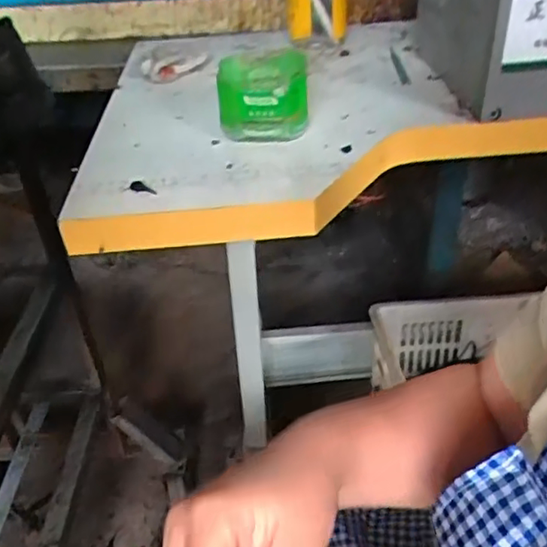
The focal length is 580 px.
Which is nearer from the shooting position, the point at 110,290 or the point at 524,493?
the point at 524,493

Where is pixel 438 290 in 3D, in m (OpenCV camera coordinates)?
(0.477, 0.051, 1.683)

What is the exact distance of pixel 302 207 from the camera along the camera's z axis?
0.514 metres

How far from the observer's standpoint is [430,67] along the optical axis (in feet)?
2.400

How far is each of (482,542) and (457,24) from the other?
55.6cm

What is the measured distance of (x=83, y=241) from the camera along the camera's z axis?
20.68 inches

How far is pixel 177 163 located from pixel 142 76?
13.1cm

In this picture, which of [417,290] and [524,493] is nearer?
[524,493]

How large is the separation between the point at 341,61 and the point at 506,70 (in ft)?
0.870

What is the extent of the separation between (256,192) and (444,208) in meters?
1.173

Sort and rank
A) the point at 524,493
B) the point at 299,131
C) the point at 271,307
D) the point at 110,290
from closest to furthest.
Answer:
the point at 524,493
the point at 299,131
the point at 110,290
the point at 271,307

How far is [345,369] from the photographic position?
1.212 m

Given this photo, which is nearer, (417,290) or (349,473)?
(349,473)

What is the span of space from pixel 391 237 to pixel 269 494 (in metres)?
1.447

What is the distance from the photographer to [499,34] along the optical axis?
549mm

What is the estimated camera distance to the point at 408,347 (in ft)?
3.699

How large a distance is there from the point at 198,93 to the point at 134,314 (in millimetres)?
1026

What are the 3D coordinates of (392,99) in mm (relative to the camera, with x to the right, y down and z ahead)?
(136, -199, 676)

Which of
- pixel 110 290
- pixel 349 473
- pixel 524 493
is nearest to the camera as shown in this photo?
pixel 524 493

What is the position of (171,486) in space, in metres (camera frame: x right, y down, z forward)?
(-0.194, 0.404, 1.082)

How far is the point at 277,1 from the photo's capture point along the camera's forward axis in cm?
103.7

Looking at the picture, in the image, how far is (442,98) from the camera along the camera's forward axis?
666 millimetres

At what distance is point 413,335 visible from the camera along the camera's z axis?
1110 mm
